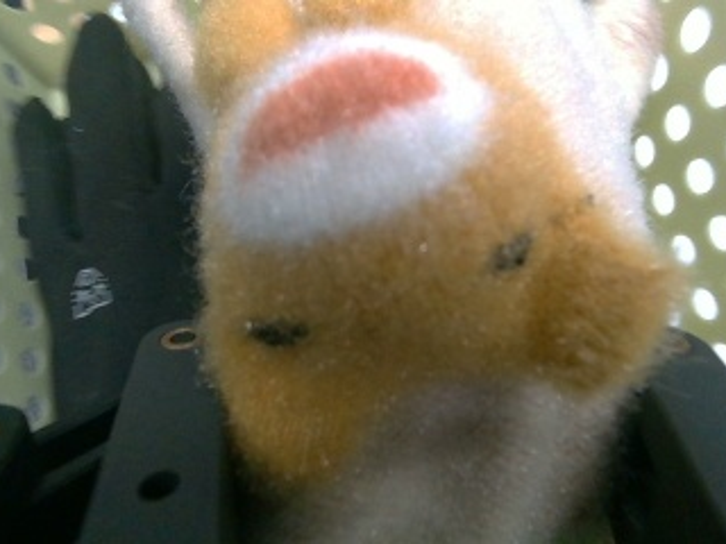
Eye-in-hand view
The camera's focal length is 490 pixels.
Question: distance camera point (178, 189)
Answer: It's 14.6 cm away.

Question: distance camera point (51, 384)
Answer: It's 15.3 cm away.

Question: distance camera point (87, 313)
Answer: It's 14.1 cm away.

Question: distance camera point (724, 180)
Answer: It's 11.4 cm away.

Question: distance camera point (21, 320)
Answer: It's 15.4 cm away.

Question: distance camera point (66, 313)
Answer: It's 14.4 cm away.

